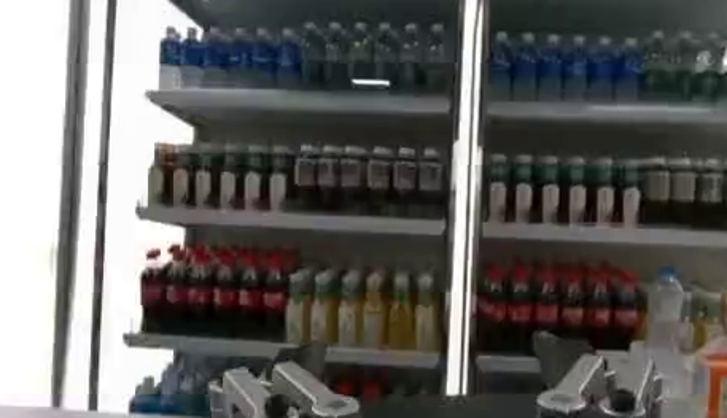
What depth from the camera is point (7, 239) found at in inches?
92.64

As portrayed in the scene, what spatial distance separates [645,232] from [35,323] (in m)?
2.366

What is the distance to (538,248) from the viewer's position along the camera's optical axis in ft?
5.461

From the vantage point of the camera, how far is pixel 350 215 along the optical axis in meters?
1.512

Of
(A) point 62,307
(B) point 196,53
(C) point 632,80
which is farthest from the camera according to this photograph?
(A) point 62,307

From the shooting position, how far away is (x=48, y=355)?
2.297 metres

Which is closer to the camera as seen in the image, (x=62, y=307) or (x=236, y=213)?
(x=236, y=213)

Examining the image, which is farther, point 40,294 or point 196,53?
point 40,294

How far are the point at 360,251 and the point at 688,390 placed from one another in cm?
111.5

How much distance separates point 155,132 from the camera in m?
2.258

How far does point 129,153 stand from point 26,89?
0.530m

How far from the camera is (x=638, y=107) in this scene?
4.473 ft

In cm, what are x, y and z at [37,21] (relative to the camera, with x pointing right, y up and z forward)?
(-133.8, 77.0, 236.4)

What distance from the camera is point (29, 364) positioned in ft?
7.588

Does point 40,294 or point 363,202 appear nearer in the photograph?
point 363,202

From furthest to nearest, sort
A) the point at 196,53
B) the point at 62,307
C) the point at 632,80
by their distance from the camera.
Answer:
the point at 62,307 → the point at 196,53 → the point at 632,80

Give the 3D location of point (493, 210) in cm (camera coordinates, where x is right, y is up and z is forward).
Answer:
(36.2, -0.5, 142.8)

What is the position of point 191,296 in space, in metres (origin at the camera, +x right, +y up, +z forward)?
(-0.476, -0.247, 1.521)

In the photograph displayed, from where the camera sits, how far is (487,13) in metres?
1.329

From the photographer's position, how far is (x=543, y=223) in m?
1.409

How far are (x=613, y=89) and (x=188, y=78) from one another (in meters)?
1.250

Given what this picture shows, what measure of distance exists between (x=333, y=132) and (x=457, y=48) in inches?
23.01

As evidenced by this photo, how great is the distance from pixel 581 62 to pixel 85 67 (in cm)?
194.5
